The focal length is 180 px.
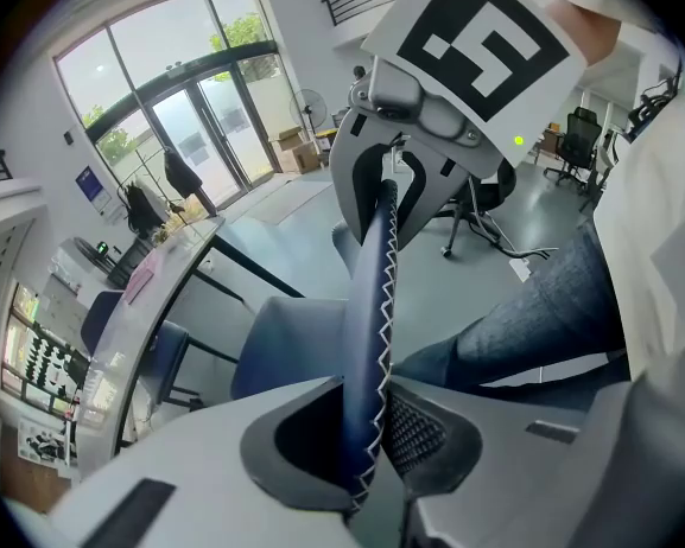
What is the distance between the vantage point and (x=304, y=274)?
133.6cm

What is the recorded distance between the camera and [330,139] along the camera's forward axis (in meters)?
3.001

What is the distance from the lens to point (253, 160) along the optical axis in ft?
10.363

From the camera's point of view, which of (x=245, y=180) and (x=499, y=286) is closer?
(x=499, y=286)

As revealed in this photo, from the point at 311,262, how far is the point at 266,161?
3.275 meters

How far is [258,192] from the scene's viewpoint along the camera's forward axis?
3.117 m

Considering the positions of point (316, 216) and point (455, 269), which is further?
point (316, 216)

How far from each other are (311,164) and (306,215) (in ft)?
5.993

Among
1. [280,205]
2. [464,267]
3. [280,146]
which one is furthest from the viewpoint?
[280,146]

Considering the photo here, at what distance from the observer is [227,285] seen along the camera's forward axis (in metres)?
1.532

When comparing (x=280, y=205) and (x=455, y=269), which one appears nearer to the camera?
(x=455, y=269)

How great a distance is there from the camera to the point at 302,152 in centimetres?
289.4

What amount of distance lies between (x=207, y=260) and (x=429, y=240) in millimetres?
2473

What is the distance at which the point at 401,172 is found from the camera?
2161mm

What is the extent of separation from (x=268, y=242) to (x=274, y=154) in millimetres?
2706

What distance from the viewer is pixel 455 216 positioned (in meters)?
1.100

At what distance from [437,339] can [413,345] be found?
0.411 ft

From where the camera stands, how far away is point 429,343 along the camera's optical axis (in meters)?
0.792

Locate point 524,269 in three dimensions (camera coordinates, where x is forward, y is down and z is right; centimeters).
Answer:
(83.5, -5.1, 115.3)

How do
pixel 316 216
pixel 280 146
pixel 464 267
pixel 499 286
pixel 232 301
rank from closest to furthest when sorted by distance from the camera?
pixel 499 286 < pixel 464 267 < pixel 232 301 < pixel 316 216 < pixel 280 146

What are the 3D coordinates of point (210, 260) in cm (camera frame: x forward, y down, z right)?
(198.3, -19.0, -162.7)

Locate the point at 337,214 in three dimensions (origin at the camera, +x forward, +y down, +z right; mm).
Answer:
(1785, -607, -52)

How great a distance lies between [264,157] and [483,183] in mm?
3955
